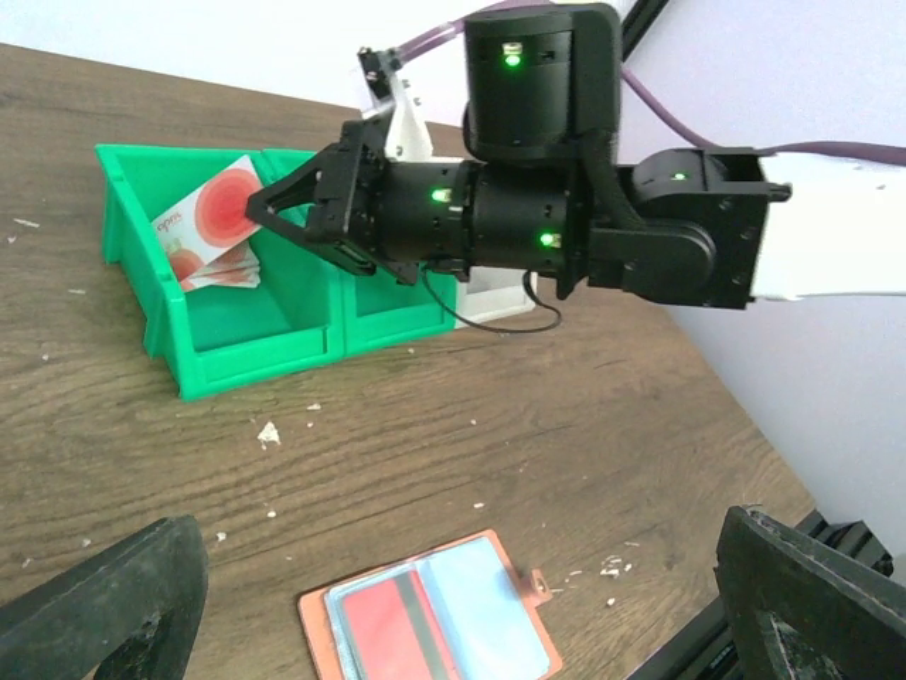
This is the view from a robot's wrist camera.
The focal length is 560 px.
What distance lies between the glossy green plastic bin @ (419, 318) and the tips of the gripper? Roughly is fine.
39 cm
